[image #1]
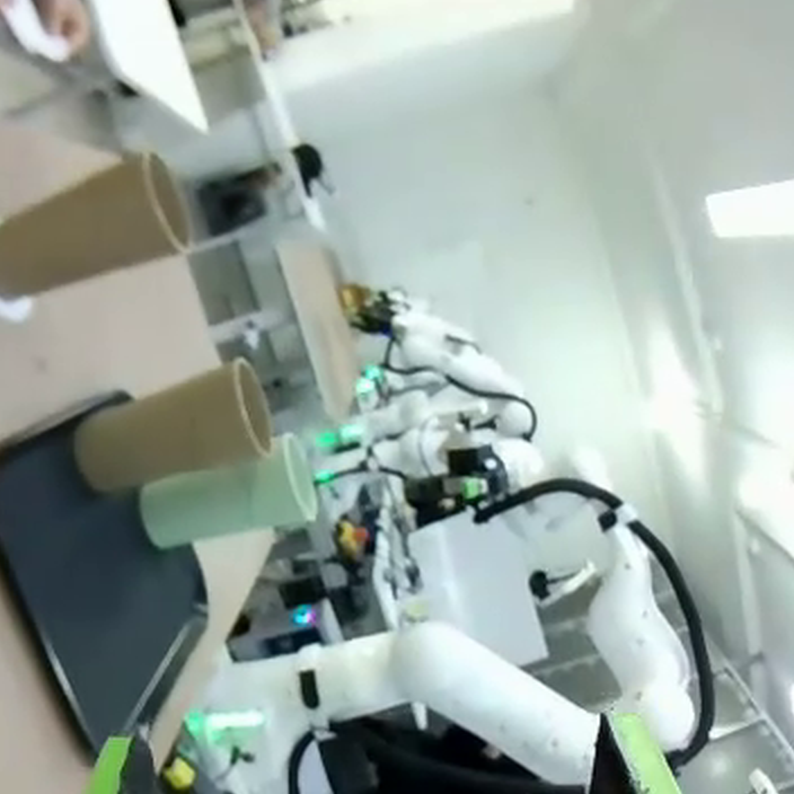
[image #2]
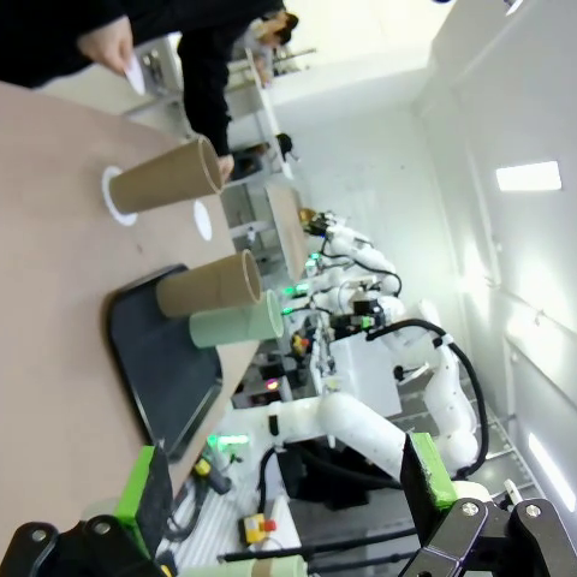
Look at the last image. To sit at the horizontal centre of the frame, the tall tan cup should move right.
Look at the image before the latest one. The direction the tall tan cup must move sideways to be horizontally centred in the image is right.
